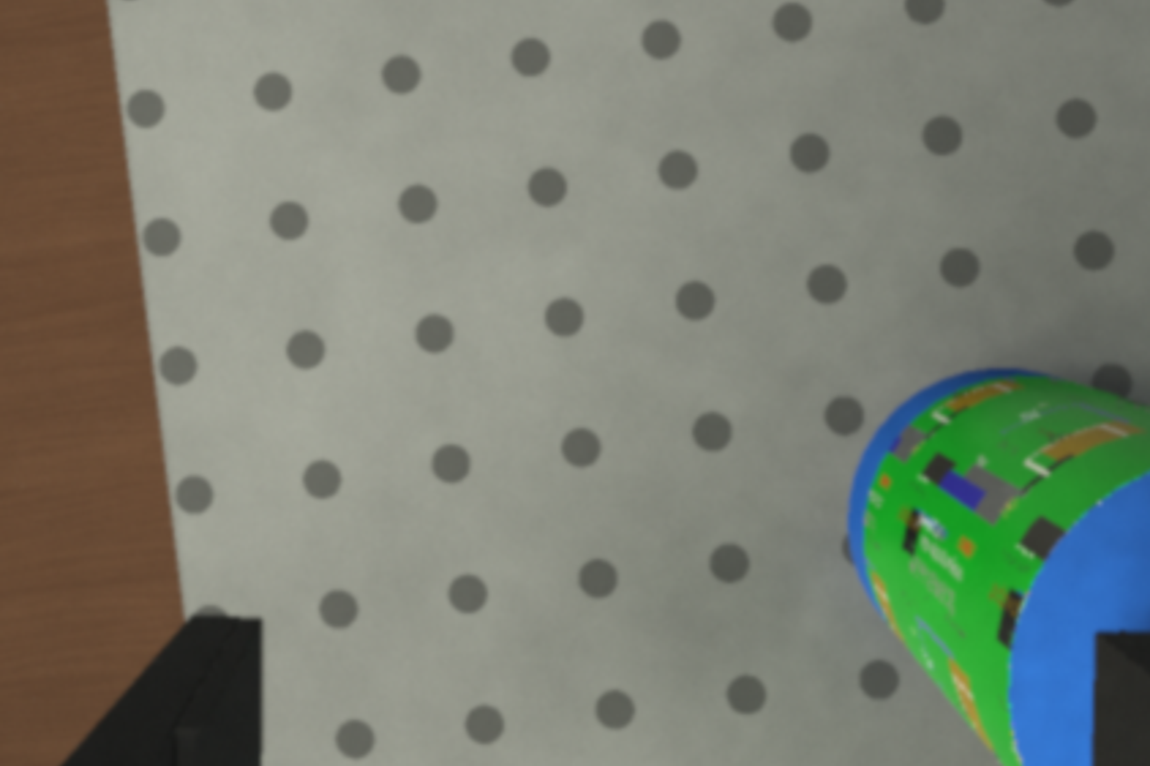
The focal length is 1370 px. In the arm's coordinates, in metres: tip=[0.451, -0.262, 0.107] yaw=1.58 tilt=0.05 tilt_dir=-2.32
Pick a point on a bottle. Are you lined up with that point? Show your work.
Bottle: pixel (1105, 538)
Where the gripper would land: (616, 469)
Offset right in the picture ≈ 0.058 m
Offset up in the picture ≈ 0.013 m (measured parallel to the ground, though from here the point appears below the landing spot)
Picture right, in the arm's axes = (cos(yaw), sin(yaw)) = (cos(1.58), sin(1.58)) = (-0.009, 1.000)
Picture up, in the arm's axes = (-sin(yaw), cos(yaw)) = (-1.000, -0.009)
Move = offset right × picture right + offset up × picture up = 0.058 × (-0.009, 1.000) + 0.013 × (-1.000, -0.009) = (-0.014, 0.058) m
Target = tip + move = (0.451, -0.262) + (-0.014, 0.058) = (0.437, -0.204) m
Distance to move = √((-0.014)² + 0.058²) = 0.060 m
Lined up (within 0.02 m)? 0.060 ≥ 0.02, so no
